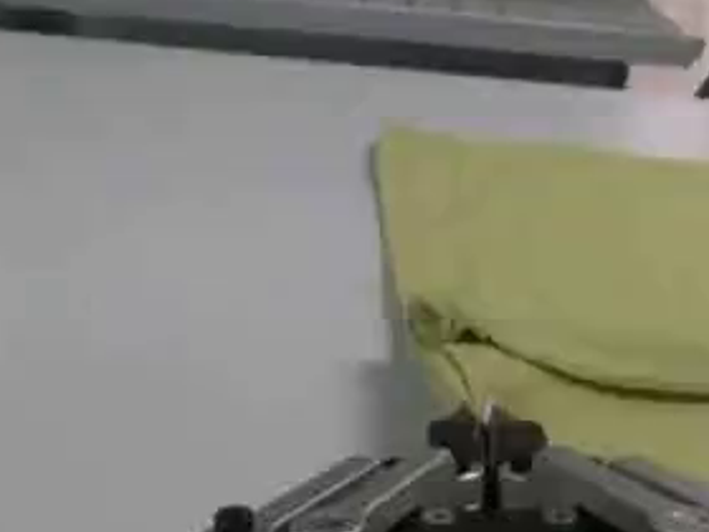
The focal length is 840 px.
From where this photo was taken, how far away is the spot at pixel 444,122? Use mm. Roughly 494 millimetres.
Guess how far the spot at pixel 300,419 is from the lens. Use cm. It's roughly 26.0 centimetres from the lens.
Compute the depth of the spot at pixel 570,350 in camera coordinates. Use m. Around 0.293 metres.
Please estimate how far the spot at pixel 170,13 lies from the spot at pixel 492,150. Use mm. Just about 650 millimetres.
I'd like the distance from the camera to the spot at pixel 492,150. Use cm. Its depth is about 45.1 centimetres.
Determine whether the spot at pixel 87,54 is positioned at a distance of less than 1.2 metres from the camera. yes
